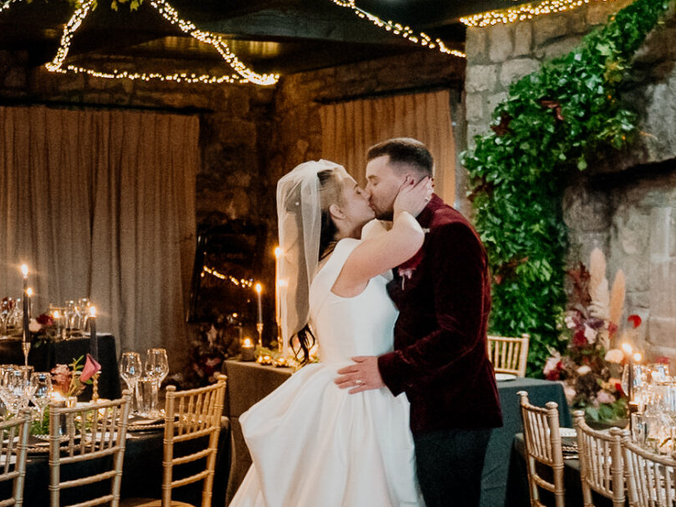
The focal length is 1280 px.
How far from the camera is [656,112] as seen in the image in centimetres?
714

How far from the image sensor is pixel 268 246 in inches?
466

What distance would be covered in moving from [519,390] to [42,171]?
21.0 ft

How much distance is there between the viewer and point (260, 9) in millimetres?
8482

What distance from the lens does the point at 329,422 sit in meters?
4.04

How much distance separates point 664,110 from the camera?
708 centimetres

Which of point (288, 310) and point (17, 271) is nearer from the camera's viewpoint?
point (288, 310)

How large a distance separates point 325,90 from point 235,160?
1.31 meters

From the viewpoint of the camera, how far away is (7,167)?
10.7 m

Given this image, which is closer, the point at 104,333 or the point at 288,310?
the point at 288,310

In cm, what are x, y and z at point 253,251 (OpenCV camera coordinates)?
(-77, -1, 1165)

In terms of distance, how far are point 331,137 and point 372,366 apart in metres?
7.26

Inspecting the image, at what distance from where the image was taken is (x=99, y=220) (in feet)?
37.0

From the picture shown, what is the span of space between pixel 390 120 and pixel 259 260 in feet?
6.96

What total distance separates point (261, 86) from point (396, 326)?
852 cm

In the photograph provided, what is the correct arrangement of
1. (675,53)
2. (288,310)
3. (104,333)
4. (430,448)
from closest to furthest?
(430,448) < (288,310) < (675,53) < (104,333)

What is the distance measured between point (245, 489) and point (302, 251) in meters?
0.90

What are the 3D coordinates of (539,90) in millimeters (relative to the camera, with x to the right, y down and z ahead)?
(1183, -960, 7604)

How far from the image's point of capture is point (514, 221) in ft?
25.7

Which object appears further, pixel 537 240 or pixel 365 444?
pixel 537 240

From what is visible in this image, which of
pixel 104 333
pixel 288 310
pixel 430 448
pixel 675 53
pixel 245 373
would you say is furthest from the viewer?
pixel 104 333

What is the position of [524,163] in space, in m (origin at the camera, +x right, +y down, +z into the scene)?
(1.11, -0.53, 7.68)

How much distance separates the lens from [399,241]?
13.3ft
